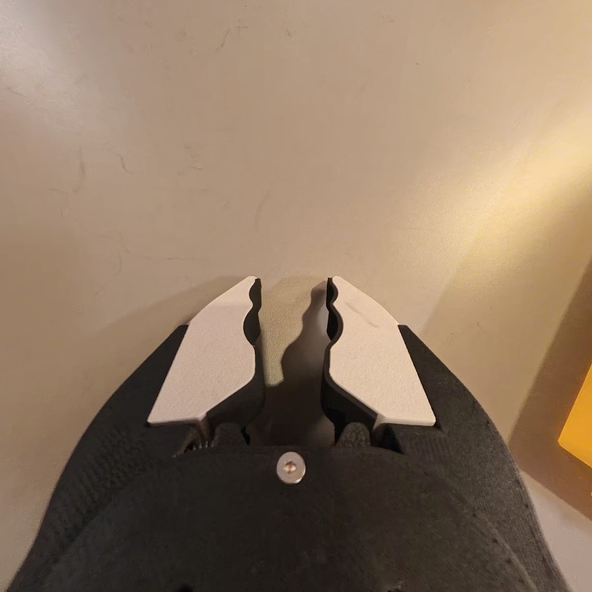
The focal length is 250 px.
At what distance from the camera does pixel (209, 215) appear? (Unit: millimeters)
Approximately 154 mm.

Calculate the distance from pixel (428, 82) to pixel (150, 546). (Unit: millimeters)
275 mm or so.

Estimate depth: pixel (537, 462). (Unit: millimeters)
Maybe 139 mm.

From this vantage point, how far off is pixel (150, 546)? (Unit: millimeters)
Depth: 40 mm.

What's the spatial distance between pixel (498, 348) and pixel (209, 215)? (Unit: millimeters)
Approximately 194 mm.

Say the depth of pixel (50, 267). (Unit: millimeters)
Pixel (50, 267) sits about 141 mm away.

